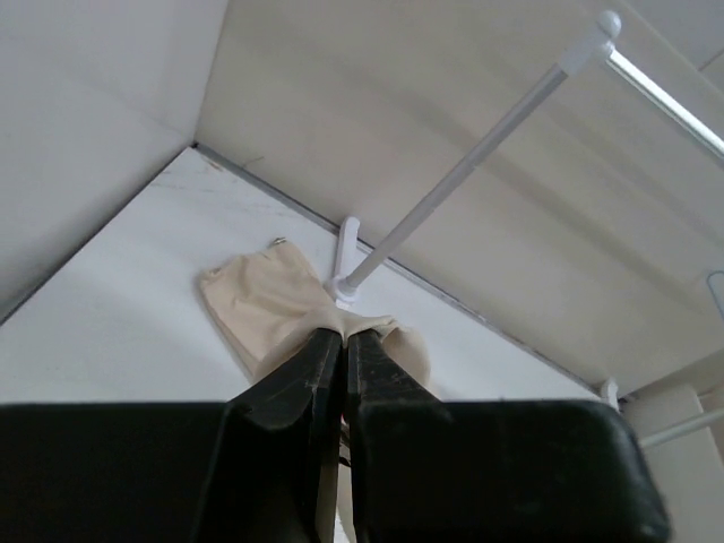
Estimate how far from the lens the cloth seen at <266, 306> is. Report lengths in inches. around 26.5 inches
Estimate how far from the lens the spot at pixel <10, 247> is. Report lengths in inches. around 17.9 inches
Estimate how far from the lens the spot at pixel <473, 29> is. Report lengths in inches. around 24.6 inches
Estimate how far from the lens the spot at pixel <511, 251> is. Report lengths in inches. around 34.3 inches
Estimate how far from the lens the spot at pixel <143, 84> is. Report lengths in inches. around 21.1 inches
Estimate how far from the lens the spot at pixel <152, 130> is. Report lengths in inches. around 24.9 inches
